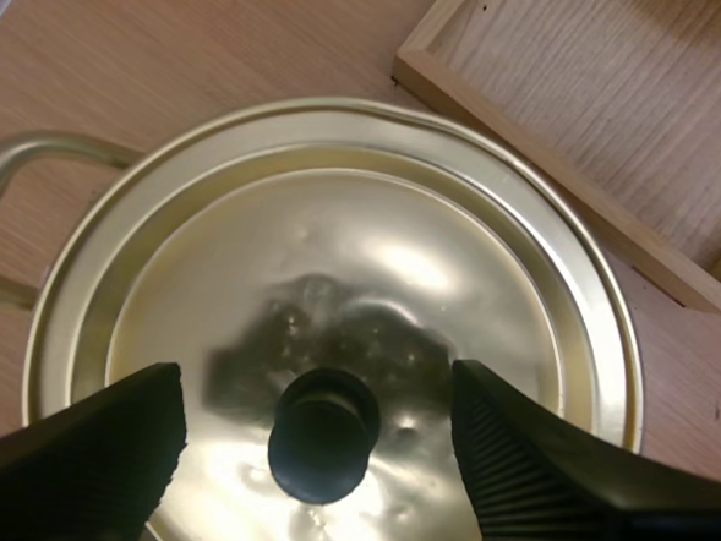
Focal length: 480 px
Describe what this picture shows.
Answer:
A robot gripper's black fingers are above a gold-coloured metal pot with a black-knobbed lid, on a wood-grain surface beside a wooden tray.
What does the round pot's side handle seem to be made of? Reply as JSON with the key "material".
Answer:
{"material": "metal"}
What's the camera's distance to the black knob seen at 322,435?
Answer:
about 0.102 meters
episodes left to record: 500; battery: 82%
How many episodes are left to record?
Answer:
500 episodes
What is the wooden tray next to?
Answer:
The gold-coloured pot
